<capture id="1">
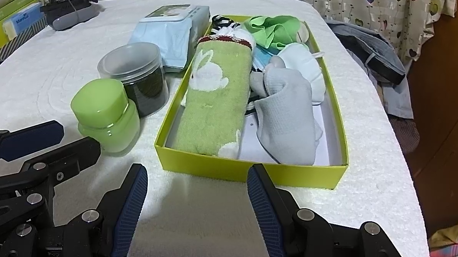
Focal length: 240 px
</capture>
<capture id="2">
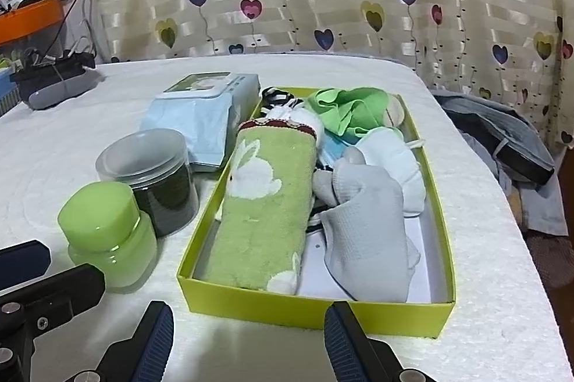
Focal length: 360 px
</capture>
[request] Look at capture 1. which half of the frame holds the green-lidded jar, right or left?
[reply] Left.
